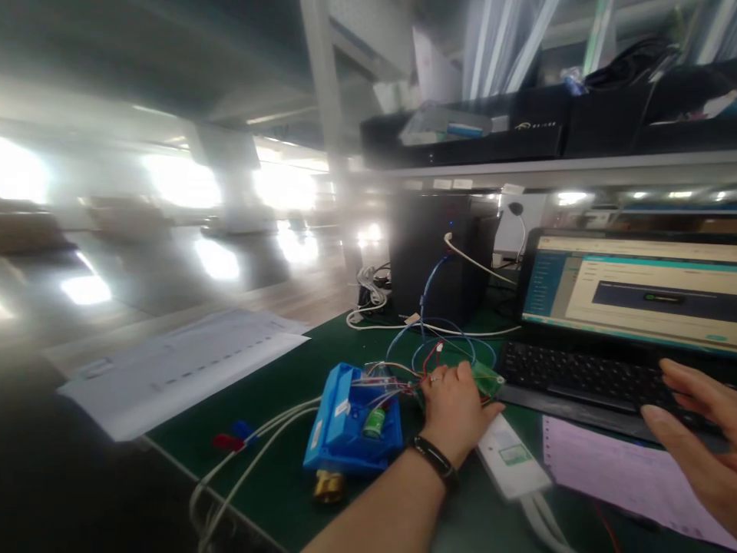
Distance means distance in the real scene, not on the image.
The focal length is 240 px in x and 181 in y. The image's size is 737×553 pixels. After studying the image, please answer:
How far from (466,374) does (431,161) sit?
18.06 inches

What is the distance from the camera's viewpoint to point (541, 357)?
0.393 m

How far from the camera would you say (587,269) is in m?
0.349

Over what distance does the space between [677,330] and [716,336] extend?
0.051 meters

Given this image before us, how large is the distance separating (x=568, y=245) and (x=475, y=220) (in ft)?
0.592

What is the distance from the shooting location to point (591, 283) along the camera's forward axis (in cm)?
35.4

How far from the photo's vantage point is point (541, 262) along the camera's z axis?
1.300ft

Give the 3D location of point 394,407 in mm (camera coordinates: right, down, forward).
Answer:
(38, 243, 338)

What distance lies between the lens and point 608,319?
355mm

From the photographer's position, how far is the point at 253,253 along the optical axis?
8563mm

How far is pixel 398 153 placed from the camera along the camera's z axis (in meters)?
0.438

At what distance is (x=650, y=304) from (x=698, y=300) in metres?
0.060

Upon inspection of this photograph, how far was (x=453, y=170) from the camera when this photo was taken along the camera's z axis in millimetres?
412

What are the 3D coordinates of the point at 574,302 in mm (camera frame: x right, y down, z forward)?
(384, 65, 381)

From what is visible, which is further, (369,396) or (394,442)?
(369,396)

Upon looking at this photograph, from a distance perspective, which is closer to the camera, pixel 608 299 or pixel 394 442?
pixel 394 442

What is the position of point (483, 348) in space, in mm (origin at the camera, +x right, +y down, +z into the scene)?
(240, 200, 466)

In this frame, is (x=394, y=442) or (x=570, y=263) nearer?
(x=394, y=442)

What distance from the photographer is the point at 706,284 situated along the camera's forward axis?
0.854 ft

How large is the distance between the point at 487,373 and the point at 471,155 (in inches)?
18.62

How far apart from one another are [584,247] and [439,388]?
38.2 cm
